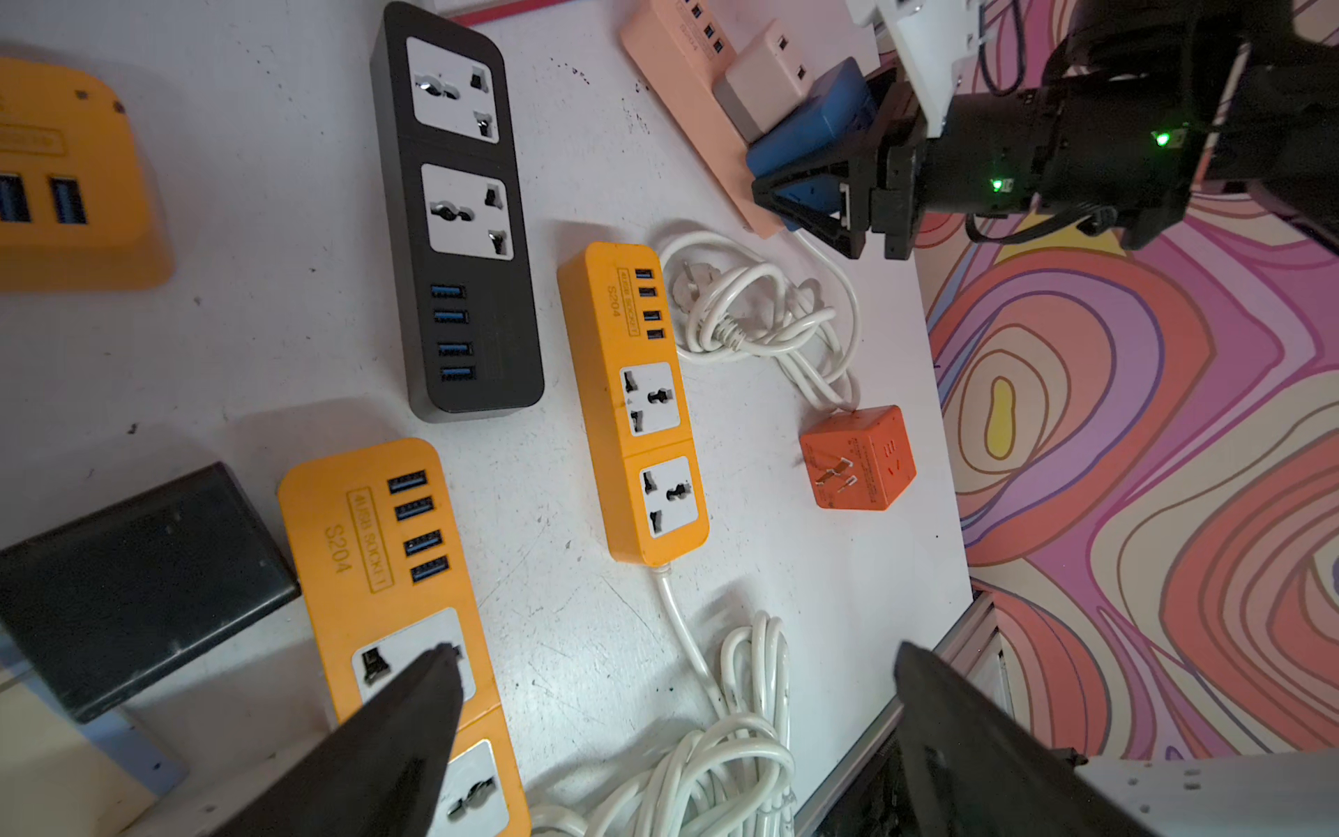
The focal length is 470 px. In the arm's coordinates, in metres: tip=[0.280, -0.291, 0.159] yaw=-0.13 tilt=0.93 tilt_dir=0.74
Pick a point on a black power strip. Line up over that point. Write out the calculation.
Black power strip: pixel (457, 217)
Spot straight below the gripper: (478, 598)
Error right in the image ≈ -0.020 m
Error up in the image ≈ 0.143 m
Image right, in the arm's axes = (cos(yaw), sin(yaw)) = (cos(-0.13), sin(-0.13)) = (0.992, -0.130)
Image up, in the arm's axes = (-sin(yaw), cos(yaw)) = (0.130, 0.992)
Move = error right × image right + error up × image up = -0.020 × (0.992, -0.130) + 0.143 × (0.130, 0.992) = (-0.001, 0.144) m
New position = tip + move = (0.280, -0.291) + (-0.001, 0.144) = (0.279, -0.147) m
Length of the move = √((-0.001)² + 0.144²) = 0.144 m
Lined up before the move (within 0.02 m)? 0.144 ≥ 0.02, so no
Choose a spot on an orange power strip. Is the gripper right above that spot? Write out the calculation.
Orange power strip: pixel (391, 579)
Spot straight below the gripper: (478, 598)
Error right in the image ≈ -0.030 m
Error up in the image ≈ 0.008 m
Image right, in the arm's axes = (cos(yaw), sin(yaw)) = (cos(-0.13), sin(-0.13)) = (0.992, -0.130)
Image up, in the arm's axes = (-sin(yaw), cos(yaw)) = (0.130, 0.992)
Move = error right × image right + error up × image up = -0.030 × (0.992, -0.130) + 0.008 × (0.130, 0.992) = (-0.029, 0.012) m
New position = tip + move = (0.280, -0.291) + (-0.029, 0.012) = (0.251, -0.279) m
Length of the move = √((-0.029)² + 0.012²) = 0.031 m
Lined up (within 0.02 m)? 0.031 ≥ 0.02, so no
